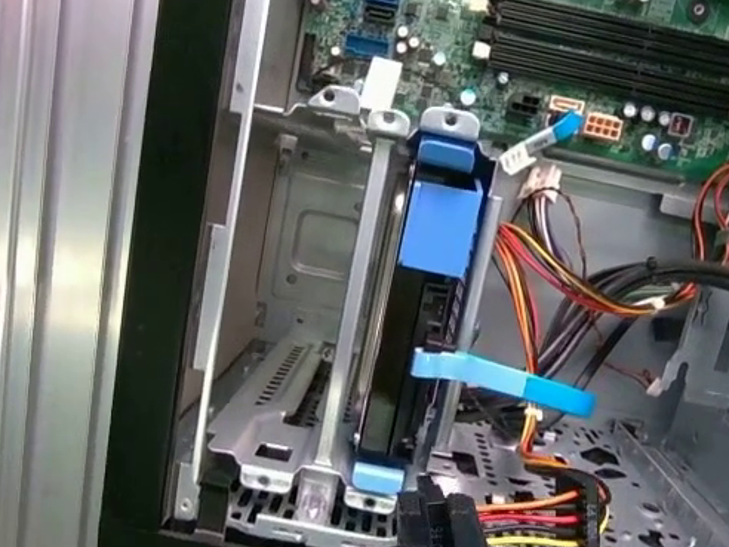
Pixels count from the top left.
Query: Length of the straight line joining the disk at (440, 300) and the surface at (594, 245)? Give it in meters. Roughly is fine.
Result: About 0.18 m, straight-line.
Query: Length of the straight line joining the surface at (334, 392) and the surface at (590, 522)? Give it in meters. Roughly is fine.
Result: About 0.09 m, straight-line.
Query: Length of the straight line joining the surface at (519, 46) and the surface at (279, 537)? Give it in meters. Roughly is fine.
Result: About 0.25 m, straight-line.
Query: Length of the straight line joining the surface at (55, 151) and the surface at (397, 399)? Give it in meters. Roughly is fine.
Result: About 0.27 m, straight-line.
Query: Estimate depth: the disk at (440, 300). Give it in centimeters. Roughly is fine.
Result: The depth is 19 cm.
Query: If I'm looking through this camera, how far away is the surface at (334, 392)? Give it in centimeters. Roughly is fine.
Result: Roughly 19 cm.
